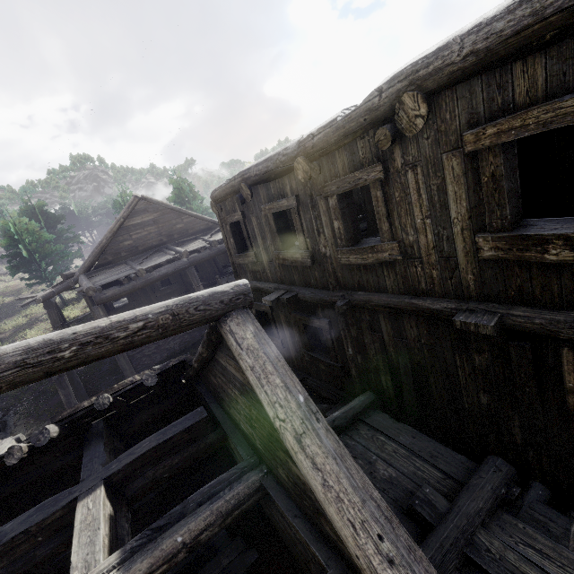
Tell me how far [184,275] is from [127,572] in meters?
14.5

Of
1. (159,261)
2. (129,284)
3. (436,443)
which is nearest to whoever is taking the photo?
(436,443)

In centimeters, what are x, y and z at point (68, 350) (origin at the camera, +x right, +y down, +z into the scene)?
(-230, 67, 302)

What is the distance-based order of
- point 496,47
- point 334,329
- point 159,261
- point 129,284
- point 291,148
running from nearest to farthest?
point 496,47
point 291,148
point 334,329
point 129,284
point 159,261

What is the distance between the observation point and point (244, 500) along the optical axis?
4.11 m

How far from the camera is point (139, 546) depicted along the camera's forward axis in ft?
12.4

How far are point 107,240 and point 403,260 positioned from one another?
15.6 m

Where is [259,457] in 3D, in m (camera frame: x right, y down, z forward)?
(-0.44, 2.73, 4.59)

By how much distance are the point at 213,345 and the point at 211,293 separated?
1208mm

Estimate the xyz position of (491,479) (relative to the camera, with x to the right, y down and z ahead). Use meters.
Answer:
(2.58, 2.43, 3.62)

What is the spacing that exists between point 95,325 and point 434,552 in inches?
170

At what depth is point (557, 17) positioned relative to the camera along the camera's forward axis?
7.38 ft

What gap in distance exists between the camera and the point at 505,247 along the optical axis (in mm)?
3113

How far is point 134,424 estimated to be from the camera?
750 cm

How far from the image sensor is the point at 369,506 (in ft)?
7.70

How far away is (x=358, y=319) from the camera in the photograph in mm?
5547

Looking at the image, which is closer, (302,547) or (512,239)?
(512,239)

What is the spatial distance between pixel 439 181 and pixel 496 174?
612 millimetres

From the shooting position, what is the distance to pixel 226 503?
13.2ft

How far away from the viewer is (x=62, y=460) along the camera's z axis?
22.1 feet

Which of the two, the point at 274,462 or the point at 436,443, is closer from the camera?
the point at 274,462

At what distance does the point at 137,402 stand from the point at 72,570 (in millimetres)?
3999
